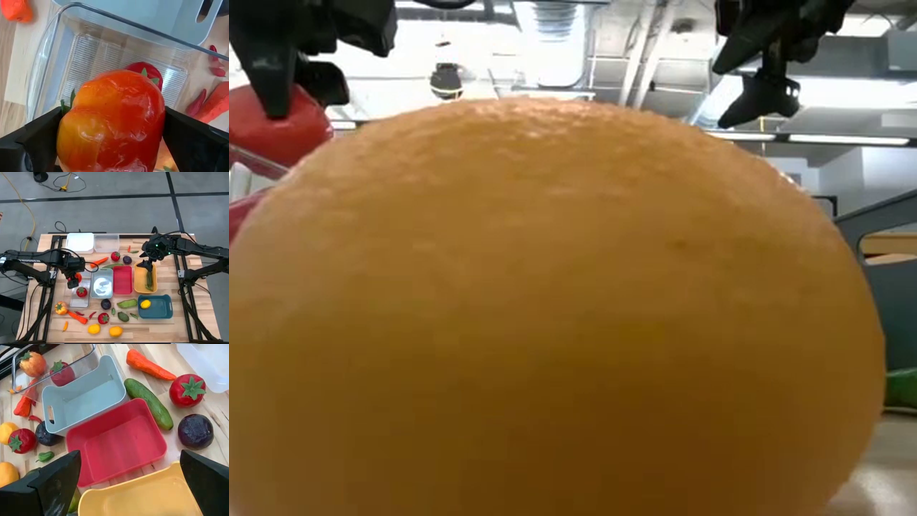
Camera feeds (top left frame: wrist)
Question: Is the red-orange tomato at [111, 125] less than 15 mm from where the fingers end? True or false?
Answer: False

